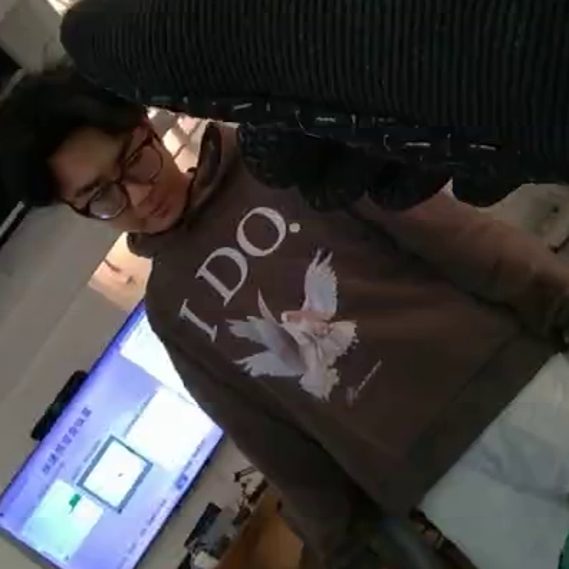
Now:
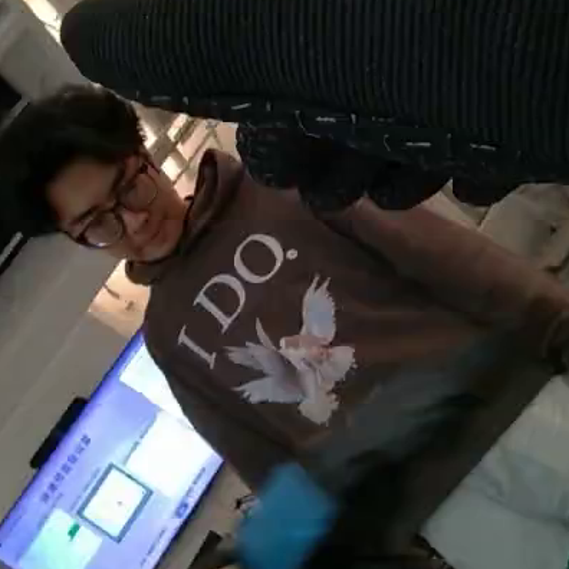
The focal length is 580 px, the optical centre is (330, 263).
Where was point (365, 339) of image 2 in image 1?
[367, 315]
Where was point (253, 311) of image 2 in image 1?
[255, 284]
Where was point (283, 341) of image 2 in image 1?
[285, 315]
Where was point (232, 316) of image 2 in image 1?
[233, 290]
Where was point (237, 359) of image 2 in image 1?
[239, 333]
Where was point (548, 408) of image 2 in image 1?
[549, 386]
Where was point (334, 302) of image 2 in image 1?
[336, 277]
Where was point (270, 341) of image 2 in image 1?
[272, 315]
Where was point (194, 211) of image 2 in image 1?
[197, 185]
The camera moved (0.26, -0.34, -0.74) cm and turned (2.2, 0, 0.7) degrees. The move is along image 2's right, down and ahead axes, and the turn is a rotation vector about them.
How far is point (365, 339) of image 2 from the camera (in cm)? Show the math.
Match in image 1: (367, 315)
Lens distortion: small
With the camera's turn undone = (367, 315) rotated by (-2.2, 0, -0.7) degrees = (368, 337)
Shift in x = 368 - 365 = 3 px, too small to triangulate
Estimated depth: about 64.9 cm
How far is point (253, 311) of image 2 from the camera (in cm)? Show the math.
Match in image 1: (255, 284)
Lens distortion: small
With the camera's turn undone = (255, 284) rotated by (-2.2, 0, -0.7) degrees = (255, 307)
Shift in y = 307 - 311 = -4 px, too small to triangulate
Estimated depth: about 67.1 cm
